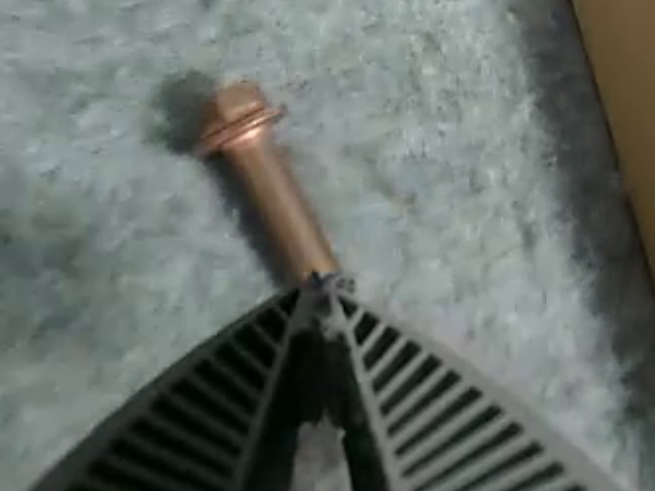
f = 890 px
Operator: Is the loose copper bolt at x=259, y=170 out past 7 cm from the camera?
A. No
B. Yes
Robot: B
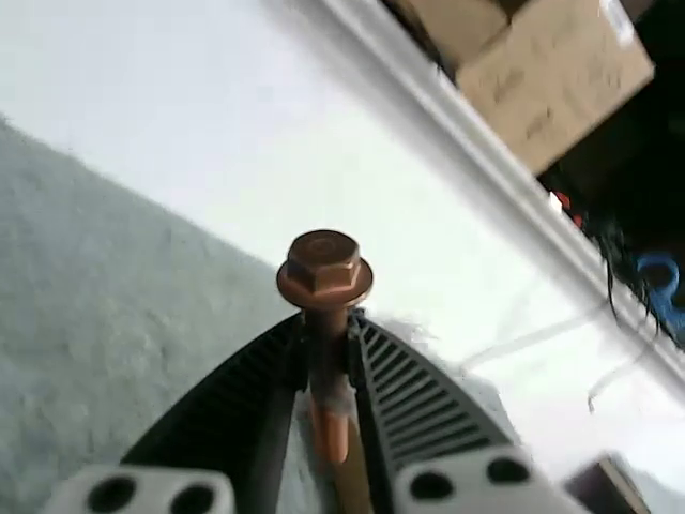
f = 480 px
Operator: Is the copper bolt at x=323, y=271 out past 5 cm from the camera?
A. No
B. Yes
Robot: B
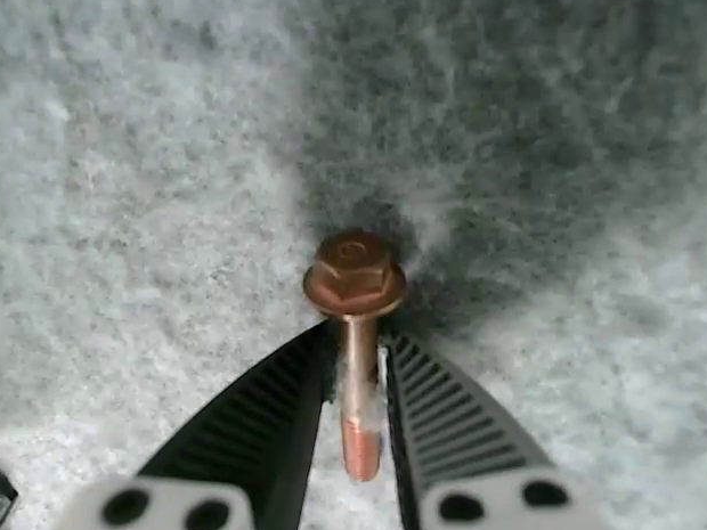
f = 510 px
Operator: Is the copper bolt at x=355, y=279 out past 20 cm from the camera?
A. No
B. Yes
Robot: A
